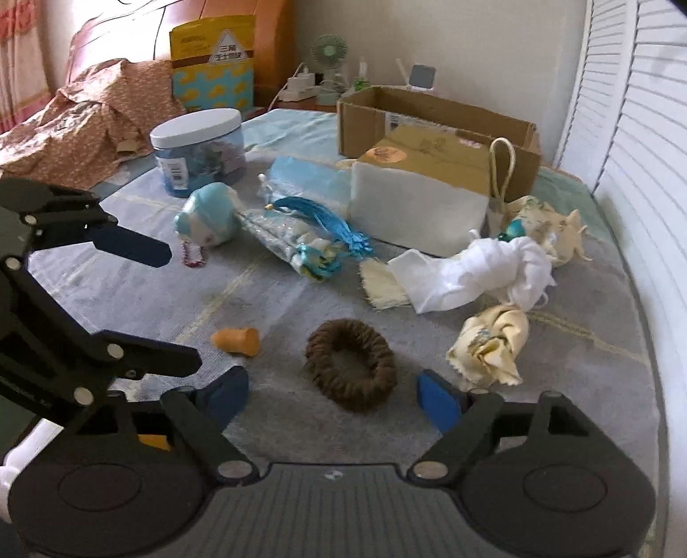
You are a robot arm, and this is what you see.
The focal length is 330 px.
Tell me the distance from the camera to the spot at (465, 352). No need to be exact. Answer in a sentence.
Along the camera's viewing axis, the spot at (465, 352) is 15 centimetres out.
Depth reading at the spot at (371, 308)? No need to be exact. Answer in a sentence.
Measured from the camera, the spot at (371, 308) is 20 centimetres away.
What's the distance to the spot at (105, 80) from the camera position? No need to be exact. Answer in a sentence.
The depth of the spot at (105, 80) is 65 centimetres.
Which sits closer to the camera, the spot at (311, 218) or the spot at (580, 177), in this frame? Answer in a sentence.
Comparing the spot at (311, 218) with the spot at (580, 177), the nearer to the camera is the spot at (311, 218).
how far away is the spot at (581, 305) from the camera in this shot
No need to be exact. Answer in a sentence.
The depth of the spot at (581, 305) is 20 centimetres.
